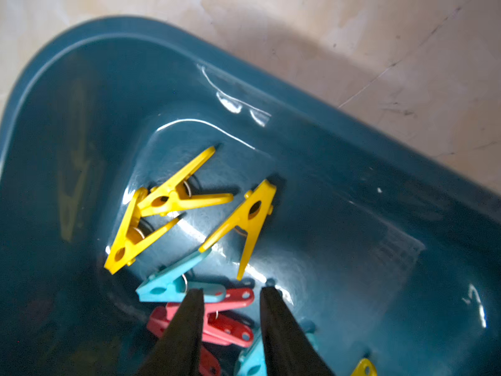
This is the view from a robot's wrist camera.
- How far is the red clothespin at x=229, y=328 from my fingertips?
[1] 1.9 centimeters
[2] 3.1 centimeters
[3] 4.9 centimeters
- 3
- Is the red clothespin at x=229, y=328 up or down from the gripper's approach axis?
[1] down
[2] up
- 1
